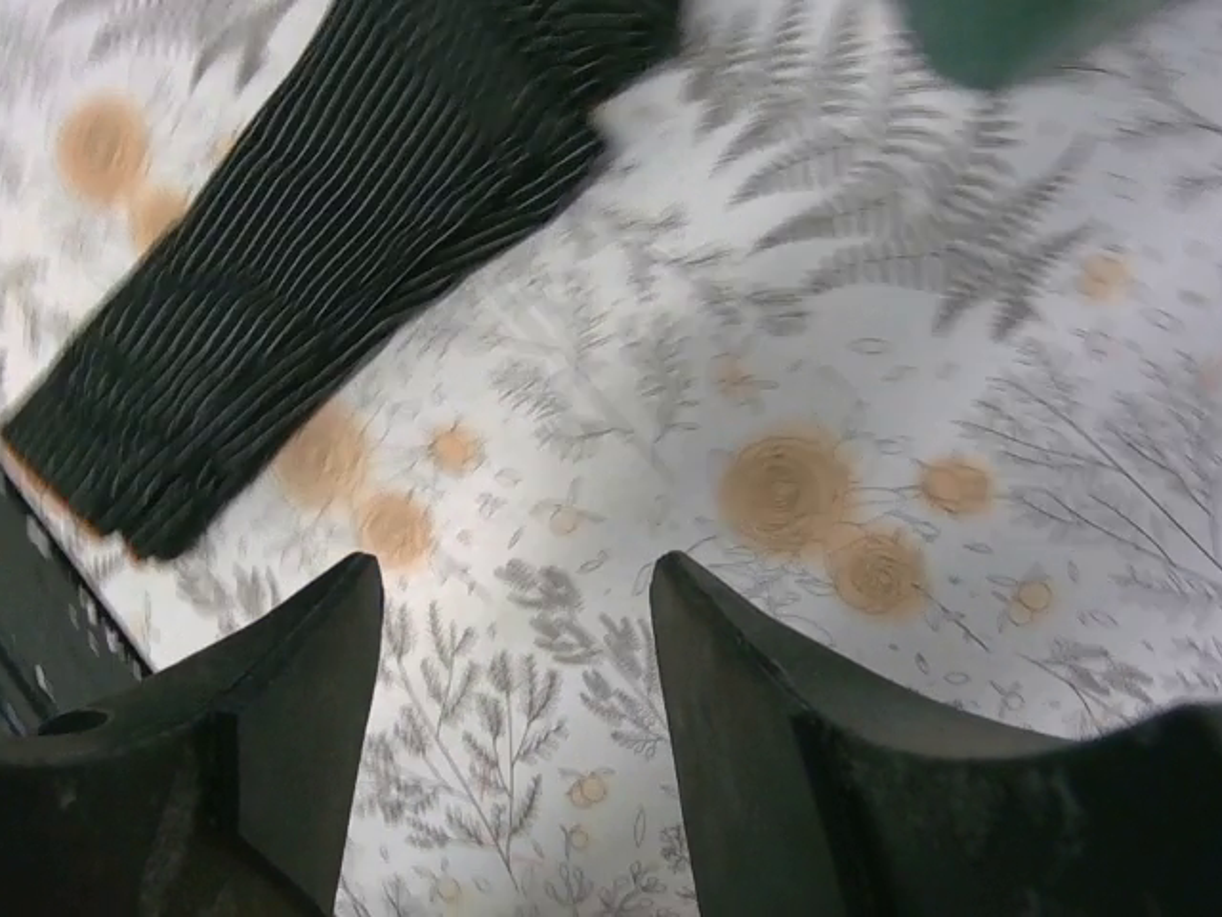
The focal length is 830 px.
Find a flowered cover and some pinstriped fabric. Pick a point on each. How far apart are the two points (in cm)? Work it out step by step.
Flowered cover: pixel (890, 358), depth ~ 27.9 cm
Pinstriped fabric: pixel (419, 148), depth ~ 28.7 cm
Offset in the image plane ~ 17.7 cm
Depth offset = 28.7 - 27.9 = 0.8 cm
Straight-line distance = sqrt(offset in the image plane**2 + depth offset**2) = sqrt(17.7**2 + 0.8**2) = 17.7 cm
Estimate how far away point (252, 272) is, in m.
0.296
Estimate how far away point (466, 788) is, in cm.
31.0
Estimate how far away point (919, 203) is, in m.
0.275
